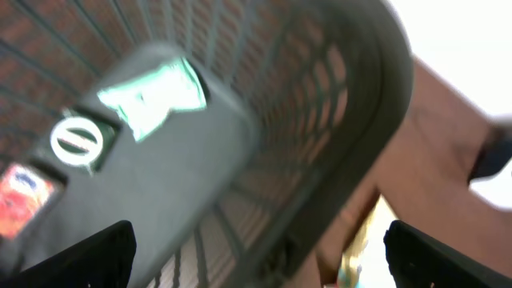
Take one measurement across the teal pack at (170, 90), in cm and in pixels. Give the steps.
True size ~ 11.6 cm
Endpoints: (119, 116), (198, 77)
Size in pixels = sqrt((198 - 119)**2 + (116 - 77)**2) = 88 px
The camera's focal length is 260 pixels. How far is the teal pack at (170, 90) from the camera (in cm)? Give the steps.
Distance = focal length * true size / size in pixels = 260 * 11.6 / 88 = 34.3 cm
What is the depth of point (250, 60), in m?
0.289
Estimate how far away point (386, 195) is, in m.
0.450
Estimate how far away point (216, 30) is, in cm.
28.6
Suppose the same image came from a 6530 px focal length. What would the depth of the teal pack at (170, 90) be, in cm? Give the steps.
Distance = focal length * true size / size in pixels = 6530 * 11.6 / 88 = 860.8 cm
